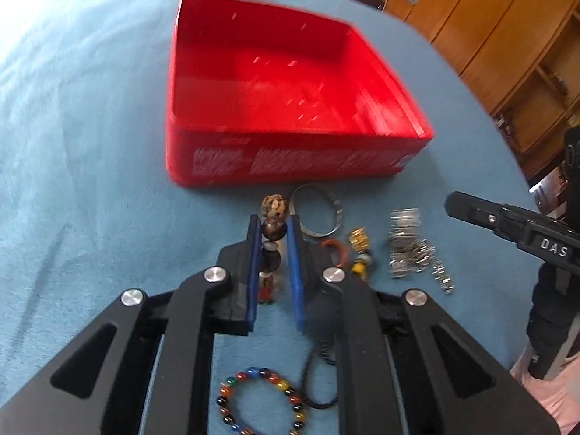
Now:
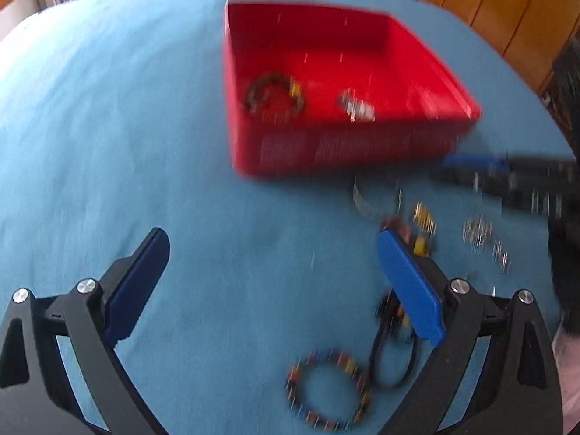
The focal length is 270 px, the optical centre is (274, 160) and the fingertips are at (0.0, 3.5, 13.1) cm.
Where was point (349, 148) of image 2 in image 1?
[289, 160]
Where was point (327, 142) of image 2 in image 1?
[266, 151]
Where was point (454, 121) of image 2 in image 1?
[403, 140]
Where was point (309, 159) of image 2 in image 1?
[245, 169]
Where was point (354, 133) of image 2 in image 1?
[296, 144]
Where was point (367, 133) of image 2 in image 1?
[310, 145]
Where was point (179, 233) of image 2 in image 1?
[107, 239]
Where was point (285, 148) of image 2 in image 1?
[220, 154]
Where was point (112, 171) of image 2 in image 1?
[45, 164]
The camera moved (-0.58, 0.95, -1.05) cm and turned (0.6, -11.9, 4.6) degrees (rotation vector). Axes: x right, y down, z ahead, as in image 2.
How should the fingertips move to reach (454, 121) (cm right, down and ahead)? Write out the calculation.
Same point in image 1: (403, 140)
Lens distortion: too large to triangulate
Estimated depth ≈ 20.7 cm
Right of the camera ≈ 16.6 cm
Down from the camera ≈ -3.6 cm
Offset = (right, down, depth) - fingertips = (16.6, -3.6, 20.7) - (0.0, 3.5, 13.1) = (16.6, -7.1, 7.6) cm
Would the fingertips close on that exact spot? no
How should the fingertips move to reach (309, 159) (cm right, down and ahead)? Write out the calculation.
Same point in image 1: (245, 169)
Lens distortion: small
With the camera's turn undone = (245, 169) rotated by (-0.6, 11.9, -4.6) degrees = (302, 172)
Disparity in y = 172 - 159 = 13 px
Pixels from centre = 172 - 160 = 12 px
Depth = (focal length × move down - pixels from centre × move ahead) / disparity = (270 × 0.95 - 12 × (-1.05)) / 13 = (256.5 - (-12.6)) / 13 = 269.1 / 13 = 20.7 cm
Right of the camera = (x - centre x) × depth / focal length = (309 - 274) × 20.7 / 270 = 2.7 cm
Down from the camera = (y - centre y) × depth / focal length = (159 - 160) × 20.7 / 270 = -0.1 cm
Offset = (right, down, depth) - fingertips = (2.7, -0.1, 20.7) - (0.0, 3.5, 13.1) = (2.7, -3.6, 7.6) cm
Would the fingertips close on that exact spot? no
